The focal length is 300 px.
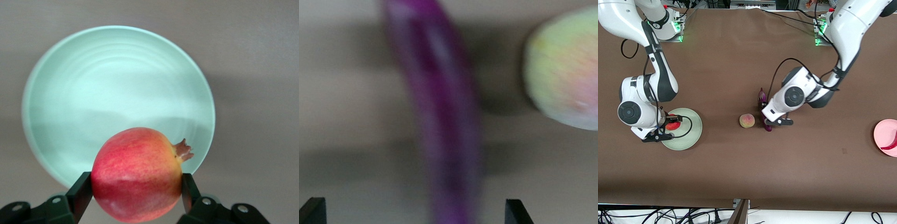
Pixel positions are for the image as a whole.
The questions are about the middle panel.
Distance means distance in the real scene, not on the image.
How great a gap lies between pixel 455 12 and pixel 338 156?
128 millimetres

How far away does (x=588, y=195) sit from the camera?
0.882ft

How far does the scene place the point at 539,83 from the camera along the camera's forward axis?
7.24 inches

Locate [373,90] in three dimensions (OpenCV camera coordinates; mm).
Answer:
(-50, -14, 200)

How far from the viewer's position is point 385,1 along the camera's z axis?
0.524 ft

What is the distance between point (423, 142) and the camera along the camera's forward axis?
19.4 cm

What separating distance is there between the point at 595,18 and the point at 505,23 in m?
0.05

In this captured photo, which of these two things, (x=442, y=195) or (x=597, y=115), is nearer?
(x=597, y=115)

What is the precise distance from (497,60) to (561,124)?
0.244 ft

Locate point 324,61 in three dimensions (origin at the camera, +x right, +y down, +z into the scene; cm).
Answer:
(-7.9, -3.2, 18.7)

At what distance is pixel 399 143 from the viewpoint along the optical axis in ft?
0.72

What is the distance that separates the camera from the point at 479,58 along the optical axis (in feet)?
0.67

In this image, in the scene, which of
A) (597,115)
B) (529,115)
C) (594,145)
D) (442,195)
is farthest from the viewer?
(594,145)

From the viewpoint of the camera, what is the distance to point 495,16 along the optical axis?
195 millimetres

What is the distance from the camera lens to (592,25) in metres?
0.17

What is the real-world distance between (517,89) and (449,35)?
2.90 inches

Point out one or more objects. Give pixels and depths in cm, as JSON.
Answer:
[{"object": "eggplant", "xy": [442, 103], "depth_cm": 17.5}]
